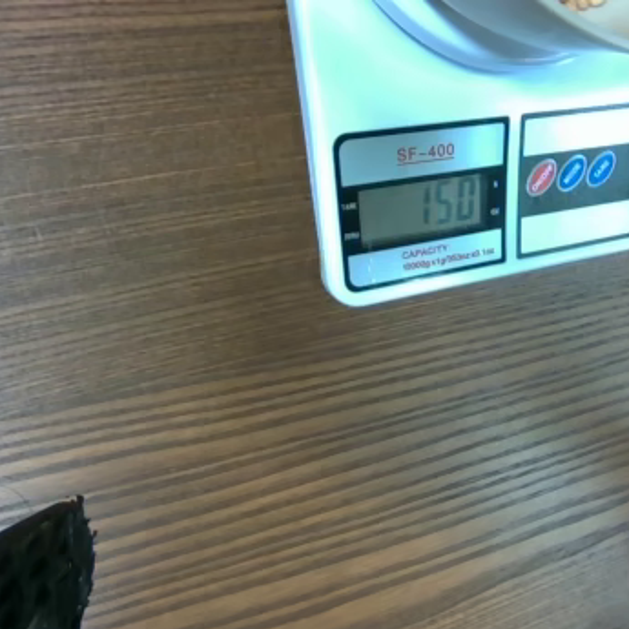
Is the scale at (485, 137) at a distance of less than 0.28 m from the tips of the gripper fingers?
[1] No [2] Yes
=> 2
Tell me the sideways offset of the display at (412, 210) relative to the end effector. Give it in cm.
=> 1.2 cm right
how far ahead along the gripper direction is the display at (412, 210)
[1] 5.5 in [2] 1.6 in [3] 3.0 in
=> 1
